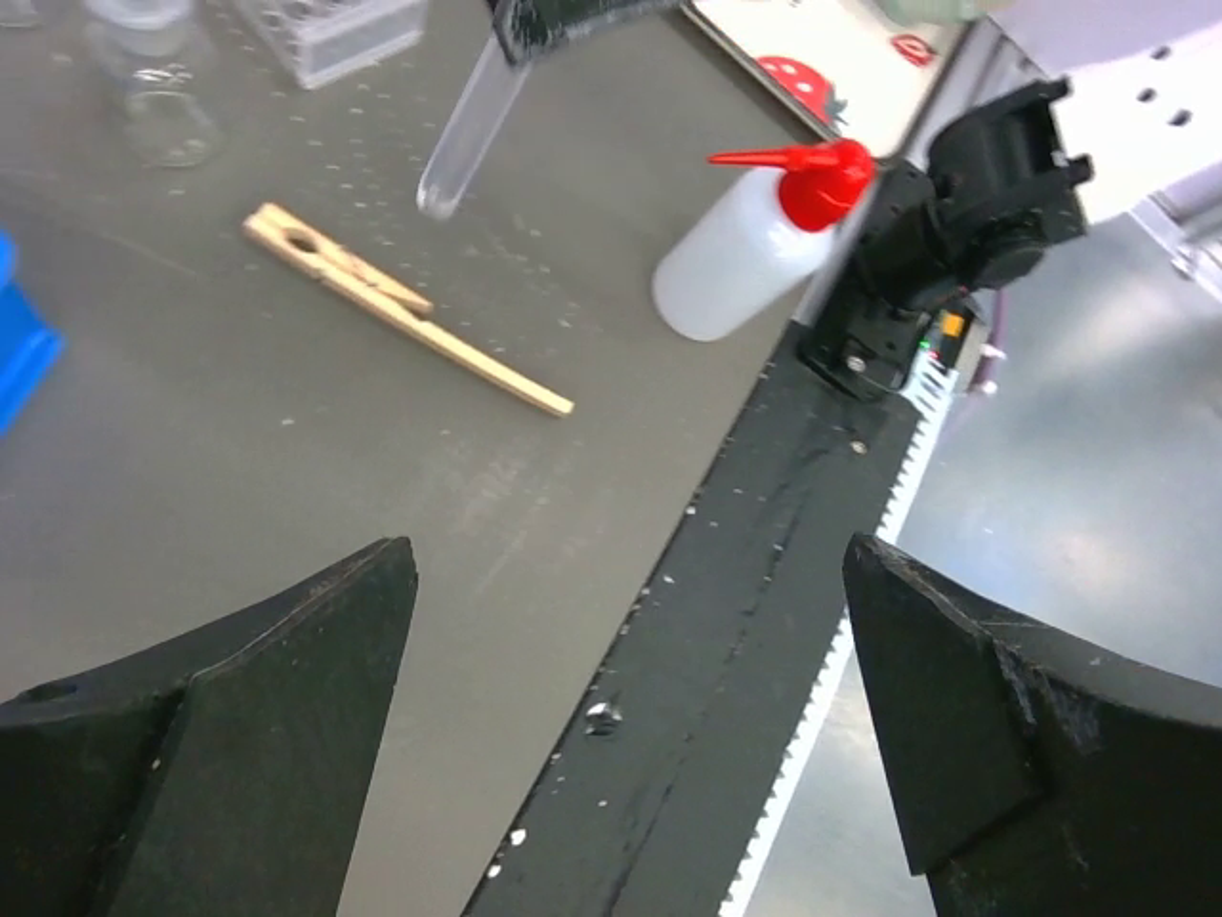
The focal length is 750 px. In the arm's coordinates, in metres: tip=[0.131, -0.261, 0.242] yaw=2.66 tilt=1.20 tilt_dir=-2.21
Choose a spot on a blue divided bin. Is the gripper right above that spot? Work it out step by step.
Blue divided bin: pixel (31, 344)
Where the gripper would land: (444, 632)
Error right in the picture: about -0.176 m
Error up in the picture: about 0.104 m
Picture right, in the arm's axes = (cos(yaw), sin(yaw)) = (cos(2.66), sin(2.66)) = (-0.886, 0.463)
Picture up, in the arm's axes = (-sin(yaw), cos(yaw)) = (-0.463, -0.886)
Move = error right * picture right + error up * picture up = -0.176 * (-0.886, 0.463) + 0.104 * (-0.463, -0.886) = (0.108, -0.174) m
Goal = tip + move = (0.131, -0.261) + (0.108, -0.174) = (0.239, -0.435) m
Length of the move = sqrt(0.108^2 + (-0.174)^2) = 0.205 m
Lined up (within 0.02 m)? 0.205 >= 0.02, so no
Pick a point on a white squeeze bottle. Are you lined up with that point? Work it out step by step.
White squeeze bottle: pixel (760, 239)
Where the gripper would land: (444, 632)
Error right in the picture: about 0.120 m
Error up in the picture: about 0.180 m
Picture right, in the arm's axes = (cos(yaw), sin(yaw)) = (cos(2.66), sin(2.66)) = (-0.886, 0.463)
Picture up, in the arm's axes = (-sin(yaw), cos(yaw)) = (-0.463, -0.886)
Move = error right * picture right + error up * picture up = 0.120 * (-0.886, 0.463) + 0.180 * (-0.463, -0.886) = (-0.190, -0.104) m
Goal = tip + move = (0.131, -0.261) + (-0.190, -0.104) = (-0.059, -0.365) m
Length of the move = sqrt((-0.190)^2 + (-0.104)^2) = 0.217 m
Lined up (within 0.02 m)? 0.217 >= 0.02, so no
